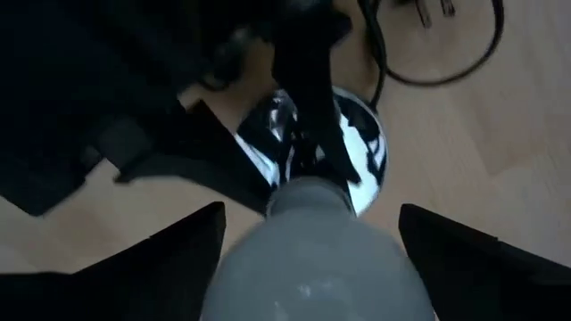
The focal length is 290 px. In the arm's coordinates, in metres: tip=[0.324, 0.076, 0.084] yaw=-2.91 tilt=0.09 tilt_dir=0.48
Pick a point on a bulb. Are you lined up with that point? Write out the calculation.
Bulb: pixel (307, 262)
Spot straight below the gripper: (315, 211)
Error right in the picture ~ -0.003 m
Error up in the picture ~ 0.010 m (measured parallel to the ground, though from here the point appears below the landing spot)
Picture right, in the arm's axes = (cos(yaw), sin(yaw)) = (cos(-2.91), sin(-2.91)) = (-0.973, -0.230)
Picture up, in the arm's axes = (-sin(yaw), cos(yaw)) = (0.230, -0.973)
Move = error right * picture right + error up * picture up = -0.003 * (-0.973, -0.230) + 0.010 * (0.230, -0.973) = (0.005, -0.009) m
New position = tip + move = (0.324, 0.076) + (0.005, -0.009) = (0.329, 0.067) m
Length of the move = sqrt(0.005**2 + (-0.009)**2) = 0.010 m
Lined up (within 0.02 m)? 0.010 < 0.02, so yes
